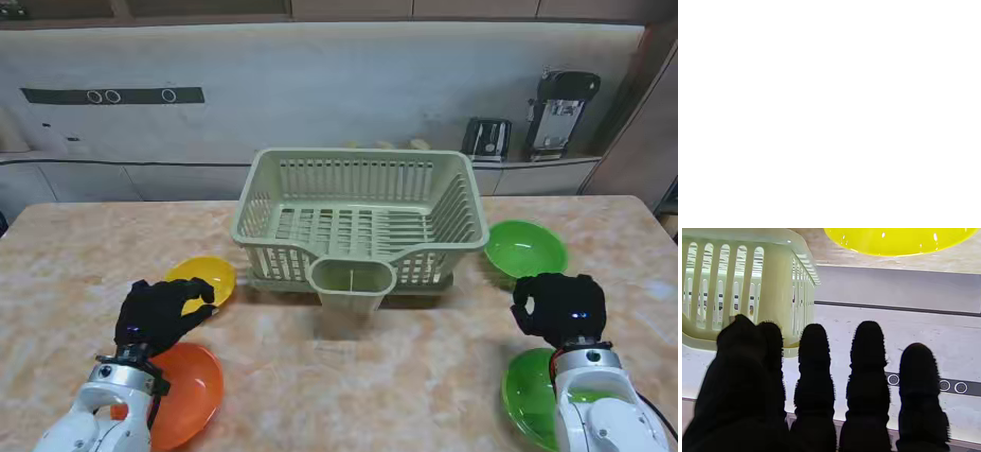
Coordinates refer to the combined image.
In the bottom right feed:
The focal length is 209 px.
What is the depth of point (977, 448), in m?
0.535
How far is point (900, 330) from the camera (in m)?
0.519
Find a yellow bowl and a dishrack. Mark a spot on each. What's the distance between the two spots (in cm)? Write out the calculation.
Yellow bowl: pixel (903, 229), depth ≈ 23.4 cm
Dishrack: pixel (709, 285), depth ≈ 24.2 cm
Offset across the image ≈ 23.1 cm
Depth offset = 24.2 - 23.4 = 0.8 cm
Distance = sqrt(offset across the image^2 + depth offset^2) = sqrt(23.1^2 + 0.8^2) = 23.1 cm
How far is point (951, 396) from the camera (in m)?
0.523
